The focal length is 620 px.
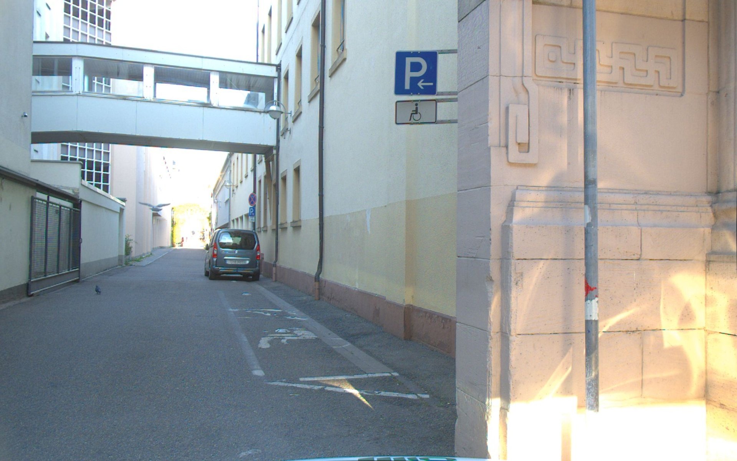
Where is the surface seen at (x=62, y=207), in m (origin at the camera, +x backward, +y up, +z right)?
(-18.36, 0.55, -9.24)

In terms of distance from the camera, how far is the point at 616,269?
3124 millimetres

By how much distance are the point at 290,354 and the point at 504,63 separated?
4.91 meters

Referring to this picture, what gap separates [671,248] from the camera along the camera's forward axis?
10.5 feet

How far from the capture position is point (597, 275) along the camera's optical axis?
291cm

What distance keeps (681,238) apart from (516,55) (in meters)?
1.25

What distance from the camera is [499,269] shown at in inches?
120

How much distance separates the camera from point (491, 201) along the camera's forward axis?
10.2 feet

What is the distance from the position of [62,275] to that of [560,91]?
15666 millimetres

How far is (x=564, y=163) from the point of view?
123 inches

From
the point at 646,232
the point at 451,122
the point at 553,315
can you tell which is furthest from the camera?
the point at 451,122

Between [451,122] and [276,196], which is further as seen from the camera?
[276,196]

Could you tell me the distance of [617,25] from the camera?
3.27 m

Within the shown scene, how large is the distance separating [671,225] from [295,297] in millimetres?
12419

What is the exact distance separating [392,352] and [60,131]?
53.3 ft

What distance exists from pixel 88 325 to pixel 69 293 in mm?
6388

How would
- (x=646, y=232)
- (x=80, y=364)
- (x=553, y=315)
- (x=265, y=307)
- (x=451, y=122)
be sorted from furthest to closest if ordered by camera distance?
1. (x=265, y=307)
2. (x=80, y=364)
3. (x=451, y=122)
4. (x=646, y=232)
5. (x=553, y=315)

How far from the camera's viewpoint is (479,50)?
325cm

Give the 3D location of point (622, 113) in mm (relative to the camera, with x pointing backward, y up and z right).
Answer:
(-3264, 566, 1306)

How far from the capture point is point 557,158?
3138 mm

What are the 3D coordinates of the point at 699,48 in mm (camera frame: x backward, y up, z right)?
(-3393, 928, 1780)

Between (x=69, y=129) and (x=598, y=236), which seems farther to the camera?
(x=69, y=129)

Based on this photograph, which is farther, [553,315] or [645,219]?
[645,219]
